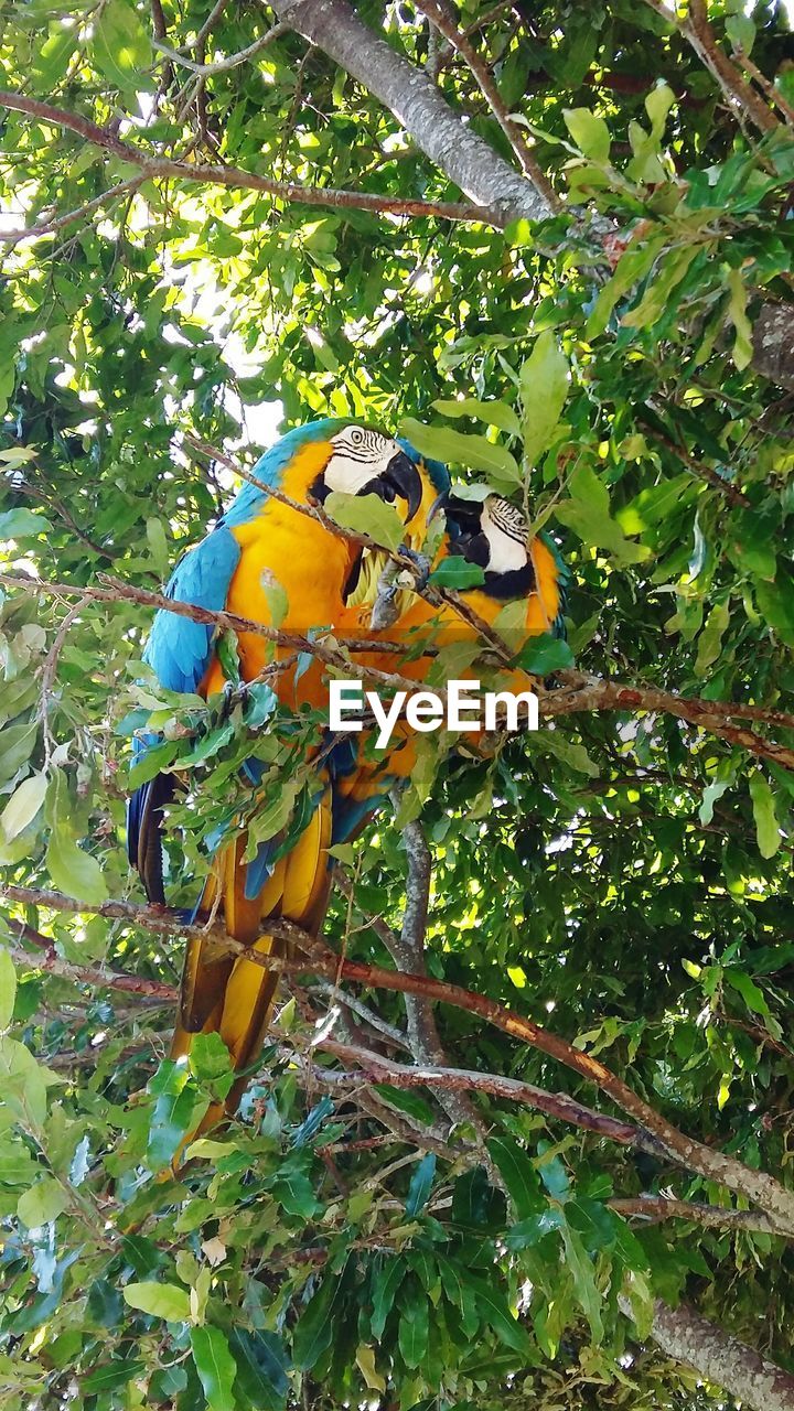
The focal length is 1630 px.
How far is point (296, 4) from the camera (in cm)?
172.1
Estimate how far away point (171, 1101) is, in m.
1.40
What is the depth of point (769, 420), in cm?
134.5
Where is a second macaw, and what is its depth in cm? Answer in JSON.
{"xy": [195, 669], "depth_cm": 173.6}
